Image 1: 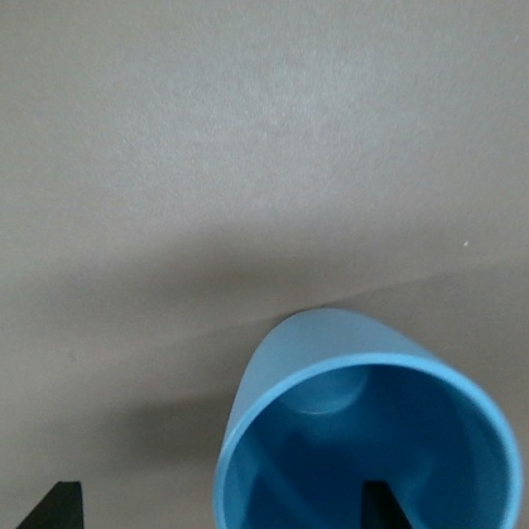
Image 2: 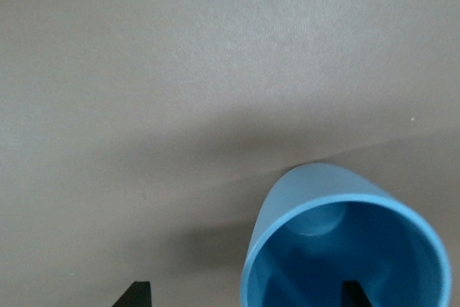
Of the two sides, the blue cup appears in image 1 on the right.
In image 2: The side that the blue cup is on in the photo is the right.
